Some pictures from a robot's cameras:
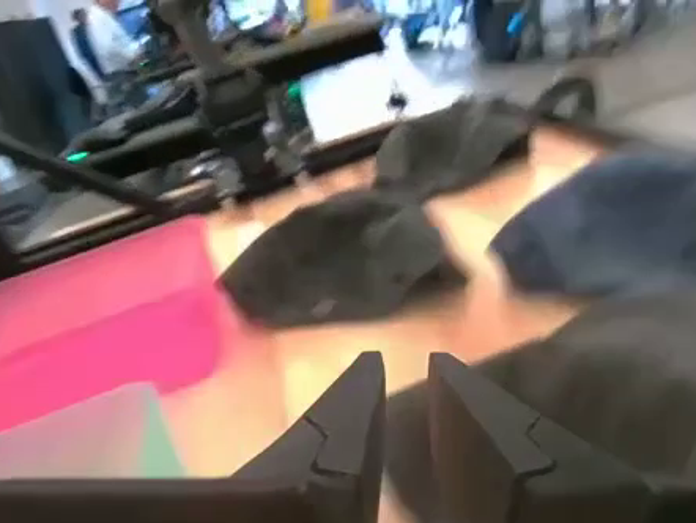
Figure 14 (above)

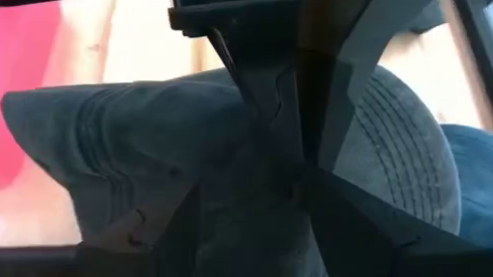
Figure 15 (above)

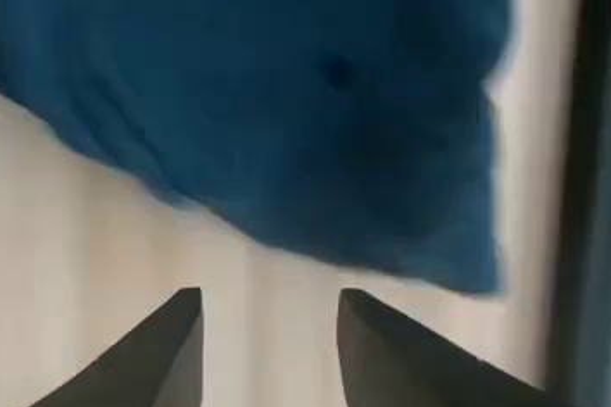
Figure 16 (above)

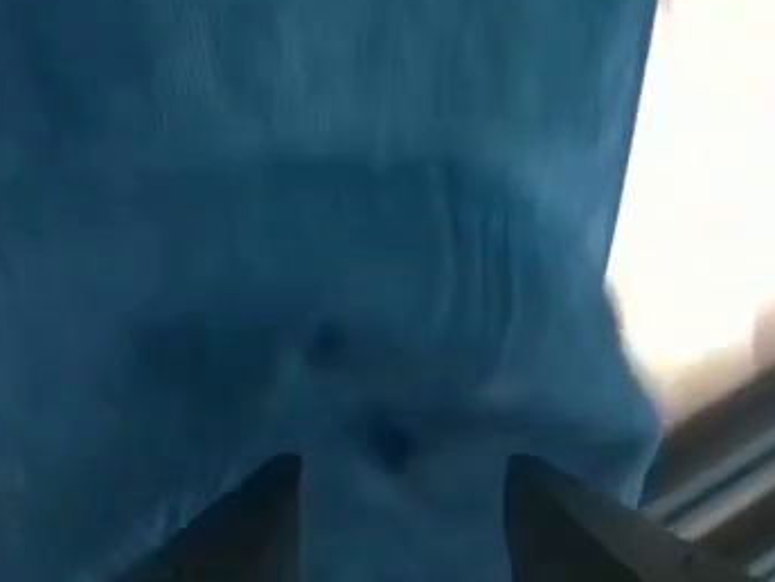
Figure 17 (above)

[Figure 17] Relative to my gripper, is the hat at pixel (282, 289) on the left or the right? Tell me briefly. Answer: For the hat at pixel (282, 289), it's left.
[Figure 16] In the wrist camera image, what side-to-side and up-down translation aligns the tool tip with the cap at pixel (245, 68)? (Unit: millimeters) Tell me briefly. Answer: 5 mm left and 39 mm up, then it's aligned.
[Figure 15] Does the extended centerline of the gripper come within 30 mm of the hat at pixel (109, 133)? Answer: no
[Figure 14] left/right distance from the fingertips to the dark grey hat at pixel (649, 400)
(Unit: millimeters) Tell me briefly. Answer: 109 mm right, approximately.
